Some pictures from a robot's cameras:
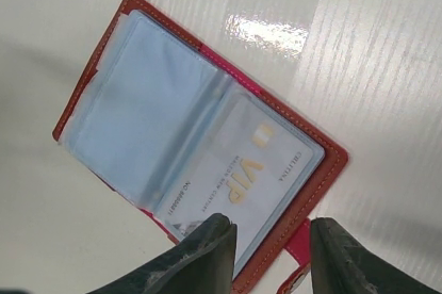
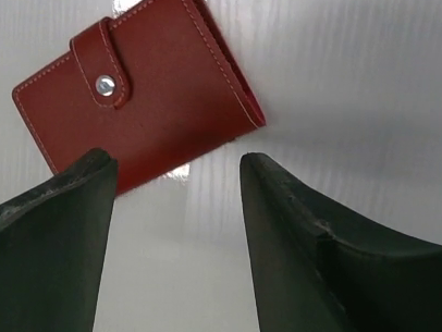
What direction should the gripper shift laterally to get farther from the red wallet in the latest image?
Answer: Right.
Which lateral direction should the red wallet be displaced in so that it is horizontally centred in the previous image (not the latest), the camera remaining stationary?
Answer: Left.
